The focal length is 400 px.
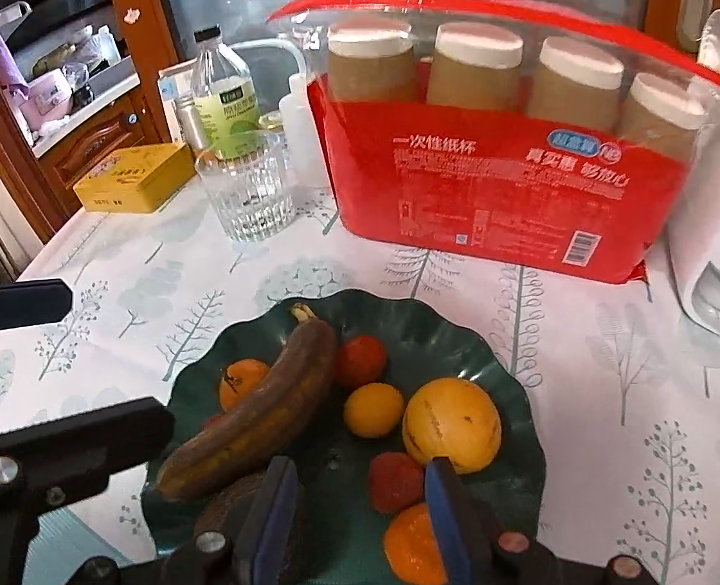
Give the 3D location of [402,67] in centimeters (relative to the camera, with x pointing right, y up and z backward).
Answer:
(2.7, 14.8, -22.5)

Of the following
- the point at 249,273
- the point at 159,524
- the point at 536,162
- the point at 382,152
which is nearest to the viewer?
the point at 159,524

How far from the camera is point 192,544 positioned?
0.067 metres

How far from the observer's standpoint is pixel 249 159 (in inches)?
17.99

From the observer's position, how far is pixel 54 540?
7.34 inches

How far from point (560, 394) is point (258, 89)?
1.489 feet

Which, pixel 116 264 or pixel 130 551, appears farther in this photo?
pixel 116 264

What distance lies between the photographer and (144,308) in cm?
33.3

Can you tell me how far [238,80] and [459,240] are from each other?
31.8 cm

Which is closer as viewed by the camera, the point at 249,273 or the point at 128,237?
the point at 249,273

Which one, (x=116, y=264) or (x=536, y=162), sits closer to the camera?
(x=536, y=162)

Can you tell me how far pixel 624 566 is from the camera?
0.054 m

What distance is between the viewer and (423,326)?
0.262 meters

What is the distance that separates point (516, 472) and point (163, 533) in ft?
0.691

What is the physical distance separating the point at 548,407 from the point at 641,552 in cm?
12.3

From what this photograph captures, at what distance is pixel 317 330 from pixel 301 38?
7.97 inches

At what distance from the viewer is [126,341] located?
0.308 m

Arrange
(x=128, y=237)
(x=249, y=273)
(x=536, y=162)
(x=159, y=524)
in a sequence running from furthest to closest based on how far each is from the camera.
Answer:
1. (x=128, y=237)
2. (x=249, y=273)
3. (x=536, y=162)
4. (x=159, y=524)

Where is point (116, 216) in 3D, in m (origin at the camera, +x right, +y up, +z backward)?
(-0.333, 0.119, -0.463)

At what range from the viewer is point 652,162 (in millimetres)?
198

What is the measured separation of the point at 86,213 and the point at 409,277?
50.5cm

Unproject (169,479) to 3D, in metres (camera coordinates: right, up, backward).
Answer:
(-0.100, -0.092, -0.168)

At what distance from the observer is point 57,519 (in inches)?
7.82
